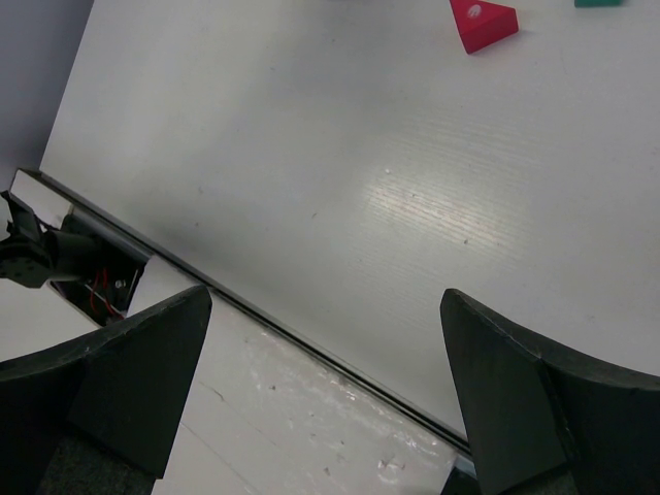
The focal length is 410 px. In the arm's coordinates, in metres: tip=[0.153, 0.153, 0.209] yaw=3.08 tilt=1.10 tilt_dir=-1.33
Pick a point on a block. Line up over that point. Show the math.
Block: at (485, 23)
Spot straight below the gripper: (459, 301)
Error right in the picture: about 0.037 m
Error up in the picture: about 0.209 m
Picture right, in the arm's axes = (cos(yaw), sin(yaw)) = (cos(3.08), sin(3.08)) = (-0.998, 0.062)
Picture up, in the arm's axes = (-sin(yaw), cos(yaw)) = (-0.062, -0.998)
Move = error right * picture right + error up * picture up = 0.037 * (-0.998, 0.062) + 0.209 * (-0.062, -0.998) = (-0.050, -0.206) m
Goal = tip + move = (0.153, 0.153) + (-0.050, -0.206) = (0.103, -0.053) m
Distance to move = sqrt((-0.050)^2 + (-0.206)^2) = 0.212 m
Lined up to begin with (within 0.02 m)? 0.212 >= 0.02, so no
